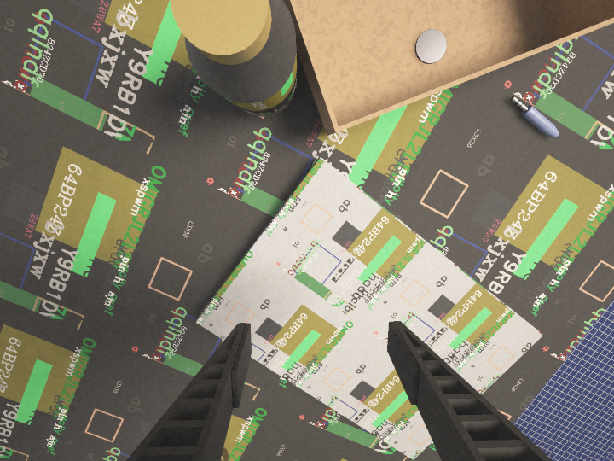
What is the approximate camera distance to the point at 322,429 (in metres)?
0.299

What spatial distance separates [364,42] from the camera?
8.55 inches

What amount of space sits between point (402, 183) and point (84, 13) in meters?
0.240

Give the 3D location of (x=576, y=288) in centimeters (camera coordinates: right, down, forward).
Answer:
(22.2, 4.7, 27.0)

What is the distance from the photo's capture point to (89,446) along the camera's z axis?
0.296 m

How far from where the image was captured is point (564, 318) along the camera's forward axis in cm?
27.6

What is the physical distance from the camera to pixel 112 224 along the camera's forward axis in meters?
0.246

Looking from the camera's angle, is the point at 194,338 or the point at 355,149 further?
the point at 194,338

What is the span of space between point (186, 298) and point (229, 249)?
55 mm

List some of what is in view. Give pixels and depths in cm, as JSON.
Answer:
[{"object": "bottle", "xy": [240, 50], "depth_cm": 10.5}, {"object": "coin", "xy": [431, 46], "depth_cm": 21.7}, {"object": "book", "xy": [348, 300], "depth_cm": 25.3}, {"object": "plug", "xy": [536, 119], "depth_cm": 22.8}]

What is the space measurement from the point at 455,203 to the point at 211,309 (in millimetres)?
203

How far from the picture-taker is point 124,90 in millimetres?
223

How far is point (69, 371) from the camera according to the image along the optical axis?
0.277 m

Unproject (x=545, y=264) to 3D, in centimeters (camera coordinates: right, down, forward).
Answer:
(19.1, 2.7, 26.4)

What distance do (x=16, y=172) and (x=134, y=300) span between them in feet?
0.401

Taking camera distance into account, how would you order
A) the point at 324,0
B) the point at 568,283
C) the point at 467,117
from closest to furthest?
the point at 324,0 → the point at 467,117 → the point at 568,283

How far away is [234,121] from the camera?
230mm

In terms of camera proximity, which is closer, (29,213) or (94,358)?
(29,213)
